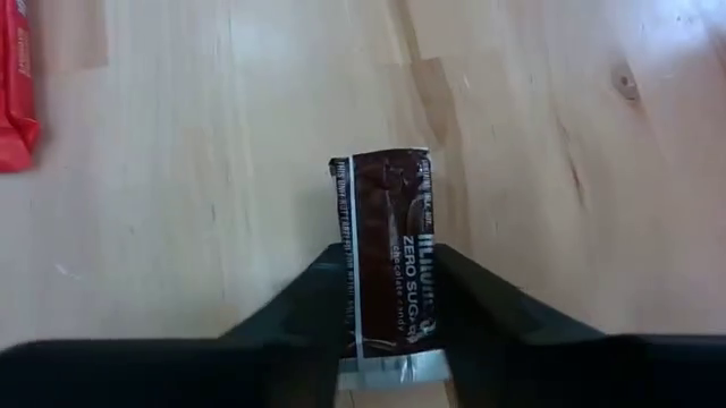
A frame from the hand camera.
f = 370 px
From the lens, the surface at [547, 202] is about 4.1 inches away.
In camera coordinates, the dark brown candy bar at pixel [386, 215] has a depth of 3.3 inches.
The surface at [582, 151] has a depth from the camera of 4.2 inches.
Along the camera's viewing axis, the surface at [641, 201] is 4.1 inches out.
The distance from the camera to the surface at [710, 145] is 4.3 inches.
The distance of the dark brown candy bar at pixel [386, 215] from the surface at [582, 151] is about 2.6 inches.
